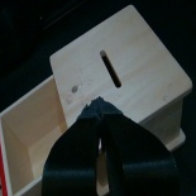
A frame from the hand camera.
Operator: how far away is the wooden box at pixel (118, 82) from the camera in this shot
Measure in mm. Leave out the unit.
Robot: 269
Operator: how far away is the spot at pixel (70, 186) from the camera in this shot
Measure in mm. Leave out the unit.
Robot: 72
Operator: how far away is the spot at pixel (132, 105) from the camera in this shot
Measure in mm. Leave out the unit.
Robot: 240
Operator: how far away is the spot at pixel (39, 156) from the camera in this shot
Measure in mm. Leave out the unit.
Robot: 353
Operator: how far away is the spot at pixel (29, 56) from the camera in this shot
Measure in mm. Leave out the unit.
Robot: 512
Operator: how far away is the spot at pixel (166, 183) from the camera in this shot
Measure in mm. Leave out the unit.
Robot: 74
